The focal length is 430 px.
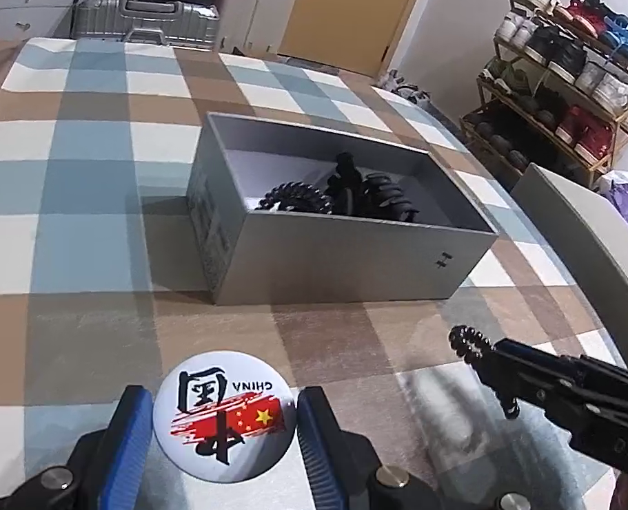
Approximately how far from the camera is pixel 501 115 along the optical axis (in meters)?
1.668

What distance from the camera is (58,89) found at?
32.9 centimetres

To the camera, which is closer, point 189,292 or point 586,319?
point 189,292

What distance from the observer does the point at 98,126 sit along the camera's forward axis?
0.992 feet

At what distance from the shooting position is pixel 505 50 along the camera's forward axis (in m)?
1.623

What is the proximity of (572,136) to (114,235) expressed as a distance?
62.09 inches

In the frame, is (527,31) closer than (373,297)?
No

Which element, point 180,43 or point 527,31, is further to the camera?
point 527,31

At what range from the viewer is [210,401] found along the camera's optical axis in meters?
0.115

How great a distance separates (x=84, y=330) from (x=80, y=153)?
0.518 feet

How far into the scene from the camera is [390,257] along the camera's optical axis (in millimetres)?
240

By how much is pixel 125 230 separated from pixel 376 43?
2.475 m

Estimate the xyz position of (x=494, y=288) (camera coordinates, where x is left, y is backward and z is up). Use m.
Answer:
(-0.162, -0.352, -0.025)

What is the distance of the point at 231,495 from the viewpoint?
0.150m

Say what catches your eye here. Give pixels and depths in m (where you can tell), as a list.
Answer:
- round white badge (223, 431): 0.110 m
- shoe rack (568, 86)
- grey box (327, 265): 0.226 m

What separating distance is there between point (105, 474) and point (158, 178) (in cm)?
24.4

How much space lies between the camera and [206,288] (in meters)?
0.225

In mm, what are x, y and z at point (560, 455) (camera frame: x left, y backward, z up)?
(-186, -242, -133)
